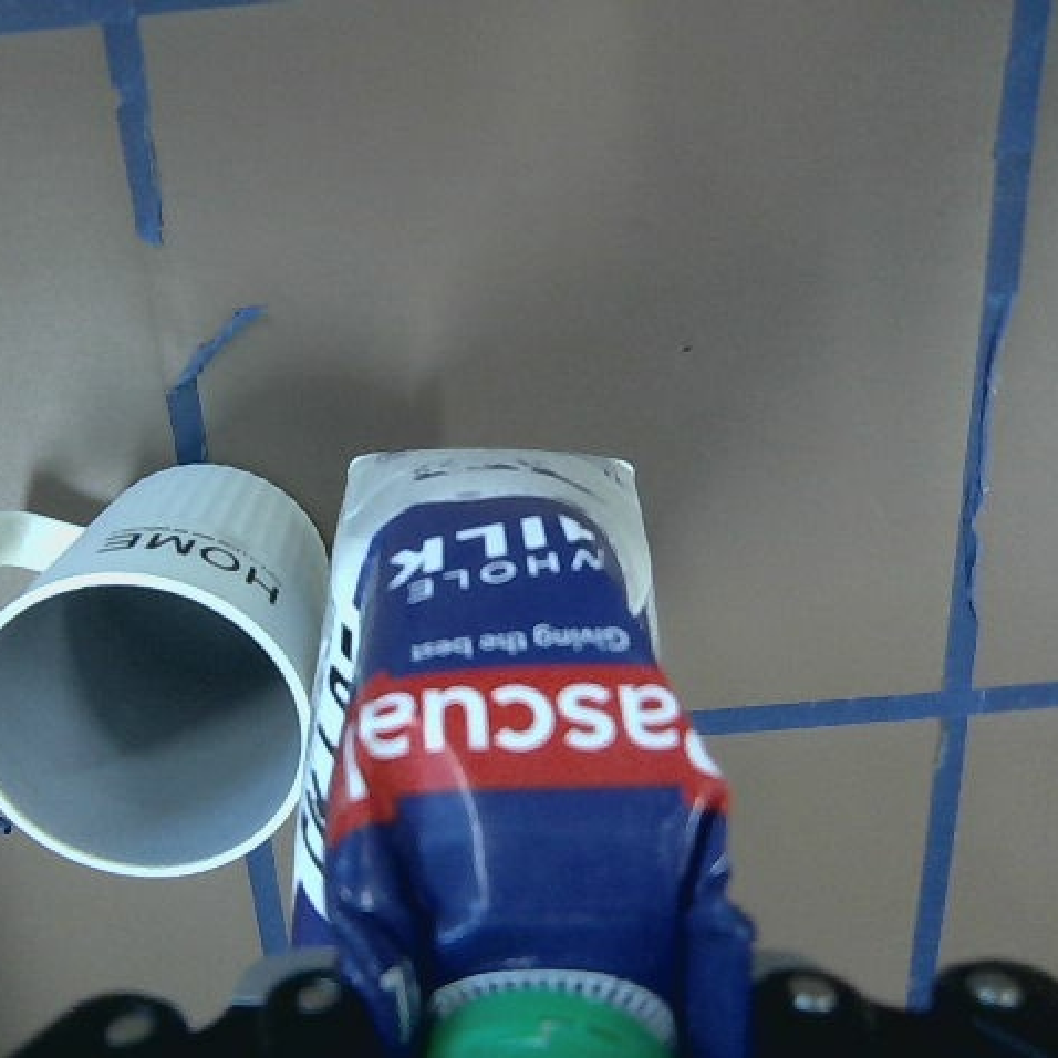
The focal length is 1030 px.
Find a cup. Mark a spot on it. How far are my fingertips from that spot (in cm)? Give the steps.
Where the fingertips would meet: at (489, 901), depth ≈ 16.0 cm
Cup: at (136, 707), depth ≈ 31.2 cm
Ahead = object depth - fingertip depth = 31.2 - 16.0 = 15.2 cm
Right of the fingertips ≈ -9.6 cm
Down from the fingertips ≈ -0.4 cm
Total distance = sqrt(ahead^2 + right^2 + down^2) = sqrt(15.2^2 + (-9.6)^2 + (-0.4)^2) = 18.0 cm
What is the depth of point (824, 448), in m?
0.32
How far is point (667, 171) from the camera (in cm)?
29.0
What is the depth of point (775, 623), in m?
0.34
